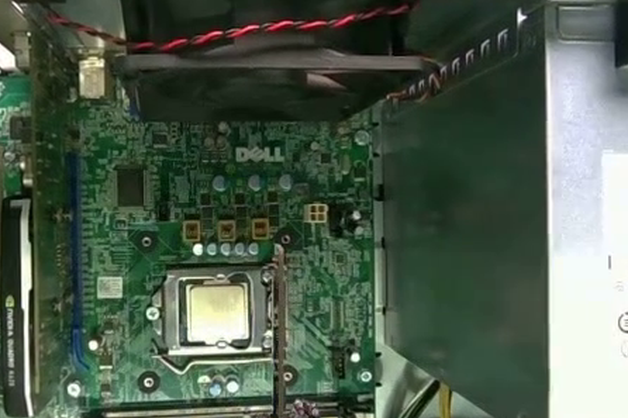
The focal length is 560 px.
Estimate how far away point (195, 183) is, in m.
0.302
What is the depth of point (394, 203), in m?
0.300
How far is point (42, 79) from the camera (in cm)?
23.7
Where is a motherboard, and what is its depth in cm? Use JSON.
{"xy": [99, 273], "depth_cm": 29.7}
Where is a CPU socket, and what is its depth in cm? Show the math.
Pixel: (214, 308)
Endpoints: (212, 267), (214, 355)
Span in the image = √((214 - 212)² + (355 - 267)²) = 88 px
Physical span ≈ 4.7 cm
Depth = focal length × physical span / span in the image = 560 × 4.7 / 88 = 29.9 cm
